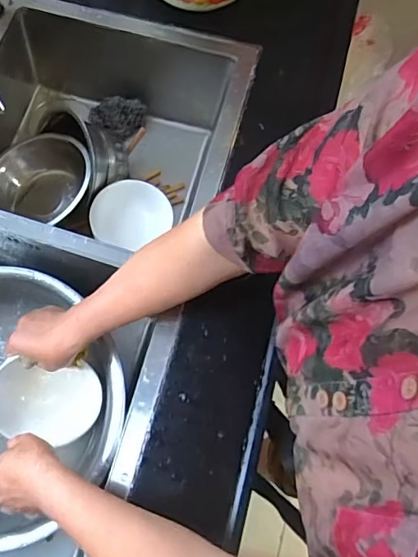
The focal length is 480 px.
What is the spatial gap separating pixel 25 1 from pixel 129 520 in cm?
65.2

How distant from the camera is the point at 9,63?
0.711 metres

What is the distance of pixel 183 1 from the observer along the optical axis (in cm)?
61.2

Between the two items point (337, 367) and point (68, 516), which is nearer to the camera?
point (337, 367)

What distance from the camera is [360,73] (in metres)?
0.805

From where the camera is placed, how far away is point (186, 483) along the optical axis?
500mm

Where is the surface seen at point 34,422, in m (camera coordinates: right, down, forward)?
(-0.243, 0.198, 0.630)

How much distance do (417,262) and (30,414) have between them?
1.745 ft

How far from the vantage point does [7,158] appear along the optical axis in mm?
665

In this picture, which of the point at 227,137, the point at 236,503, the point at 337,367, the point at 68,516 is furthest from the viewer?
the point at 227,137

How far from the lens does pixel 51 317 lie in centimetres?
55.1

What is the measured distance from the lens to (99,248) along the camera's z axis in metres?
0.547

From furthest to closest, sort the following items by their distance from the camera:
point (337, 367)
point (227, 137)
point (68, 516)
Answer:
point (227, 137)
point (68, 516)
point (337, 367)

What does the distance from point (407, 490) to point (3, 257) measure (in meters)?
0.568

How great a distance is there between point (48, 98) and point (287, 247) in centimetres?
60.2

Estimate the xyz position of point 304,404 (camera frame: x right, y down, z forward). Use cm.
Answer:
(6.4, 9.3, 39.6)

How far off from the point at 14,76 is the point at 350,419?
2.345ft

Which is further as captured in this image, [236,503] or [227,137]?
[227,137]

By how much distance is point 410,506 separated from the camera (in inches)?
12.06

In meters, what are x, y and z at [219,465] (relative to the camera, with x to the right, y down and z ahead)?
(0.002, 0.187, 0.514)

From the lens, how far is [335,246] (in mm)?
321

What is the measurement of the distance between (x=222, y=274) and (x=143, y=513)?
0.727ft

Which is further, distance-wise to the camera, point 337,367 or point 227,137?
point 227,137
